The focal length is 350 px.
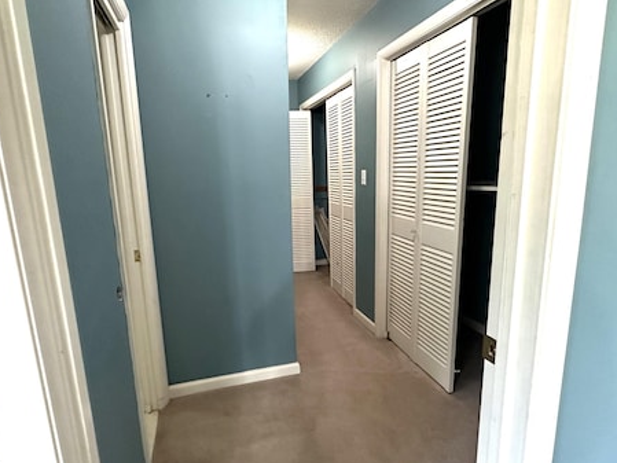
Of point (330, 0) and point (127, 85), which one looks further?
point (330, 0)

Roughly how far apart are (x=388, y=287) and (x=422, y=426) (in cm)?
111

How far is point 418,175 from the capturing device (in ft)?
7.45

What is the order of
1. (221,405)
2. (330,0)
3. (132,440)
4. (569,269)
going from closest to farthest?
(569,269)
(132,440)
(221,405)
(330,0)

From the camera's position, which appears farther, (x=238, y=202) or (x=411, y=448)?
(x=238, y=202)

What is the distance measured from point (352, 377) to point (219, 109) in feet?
6.09

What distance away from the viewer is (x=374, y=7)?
8.49 feet

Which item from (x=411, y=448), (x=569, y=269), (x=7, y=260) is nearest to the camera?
(x=7, y=260)

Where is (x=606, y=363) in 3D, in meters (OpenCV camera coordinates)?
(0.63, 0.28, 0.73)

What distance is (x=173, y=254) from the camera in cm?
203

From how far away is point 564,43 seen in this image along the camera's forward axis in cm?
58

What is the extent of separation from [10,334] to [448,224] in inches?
78.1

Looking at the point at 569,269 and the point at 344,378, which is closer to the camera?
the point at 569,269

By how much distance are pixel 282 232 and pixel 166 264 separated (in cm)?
70

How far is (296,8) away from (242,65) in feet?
3.35

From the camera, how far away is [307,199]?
4627mm

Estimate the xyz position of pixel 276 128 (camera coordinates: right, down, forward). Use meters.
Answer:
(-0.18, -0.59, 2.06)

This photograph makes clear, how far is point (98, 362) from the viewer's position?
864 millimetres

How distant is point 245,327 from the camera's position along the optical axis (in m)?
2.20

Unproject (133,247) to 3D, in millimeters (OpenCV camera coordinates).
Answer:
(-918, 92, 1850)

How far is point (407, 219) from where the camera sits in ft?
8.02

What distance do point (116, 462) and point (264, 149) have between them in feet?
5.27

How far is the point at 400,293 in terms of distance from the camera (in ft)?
8.51
